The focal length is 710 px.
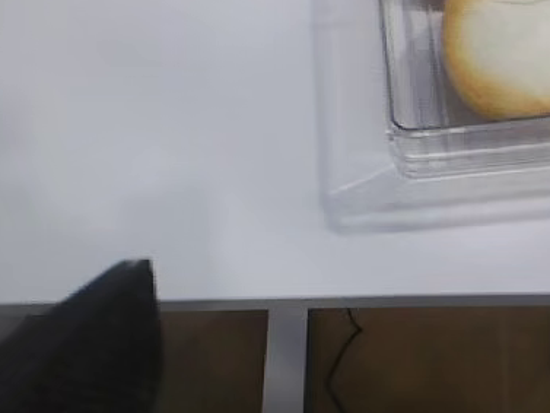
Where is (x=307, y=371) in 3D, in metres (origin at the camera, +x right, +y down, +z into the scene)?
(0.054, 0.270, 1.189)

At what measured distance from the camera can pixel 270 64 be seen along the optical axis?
15.25 inches

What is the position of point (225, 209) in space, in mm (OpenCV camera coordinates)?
(-24, 1, 355)

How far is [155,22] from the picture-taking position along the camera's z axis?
41.4cm

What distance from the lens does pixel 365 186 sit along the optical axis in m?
0.347

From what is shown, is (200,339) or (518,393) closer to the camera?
(518,393)

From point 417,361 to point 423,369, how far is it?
0.017m

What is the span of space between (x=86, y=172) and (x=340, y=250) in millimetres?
139

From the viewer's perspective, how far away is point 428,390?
3.800 ft

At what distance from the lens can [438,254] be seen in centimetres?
32.5

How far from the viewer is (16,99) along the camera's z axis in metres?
0.407

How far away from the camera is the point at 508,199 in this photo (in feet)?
1.084

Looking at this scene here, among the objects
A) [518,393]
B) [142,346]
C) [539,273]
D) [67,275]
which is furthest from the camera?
[518,393]

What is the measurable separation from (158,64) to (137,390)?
30.7 centimetres

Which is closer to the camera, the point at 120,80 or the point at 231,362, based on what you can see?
the point at 120,80

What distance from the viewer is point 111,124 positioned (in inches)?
15.31

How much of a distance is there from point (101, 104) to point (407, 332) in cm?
90.7

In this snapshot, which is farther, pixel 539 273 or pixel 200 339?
pixel 200 339

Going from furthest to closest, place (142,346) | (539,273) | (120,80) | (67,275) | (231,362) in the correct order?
(231,362), (120,80), (67,275), (539,273), (142,346)

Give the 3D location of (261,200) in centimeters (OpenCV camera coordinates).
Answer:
(-0.6, -0.3, 35.4)

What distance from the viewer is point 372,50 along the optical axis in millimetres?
380

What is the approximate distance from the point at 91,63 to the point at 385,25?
165 millimetres

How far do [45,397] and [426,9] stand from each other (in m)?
0.341
